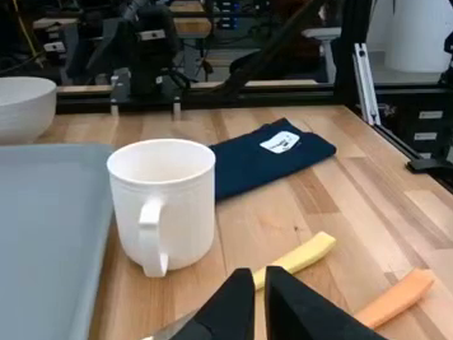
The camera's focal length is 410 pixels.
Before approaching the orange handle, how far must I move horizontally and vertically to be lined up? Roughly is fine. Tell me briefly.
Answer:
Just 13 cm right and 11 cm down.
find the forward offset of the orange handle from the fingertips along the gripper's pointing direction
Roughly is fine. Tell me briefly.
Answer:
The orange handle is 18 cm ahead.
